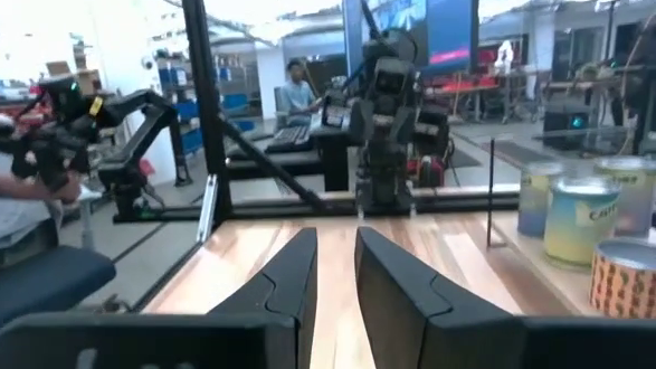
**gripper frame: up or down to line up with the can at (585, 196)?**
down

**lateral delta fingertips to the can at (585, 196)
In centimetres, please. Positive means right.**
+30.3

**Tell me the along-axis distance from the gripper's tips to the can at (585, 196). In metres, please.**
0.273

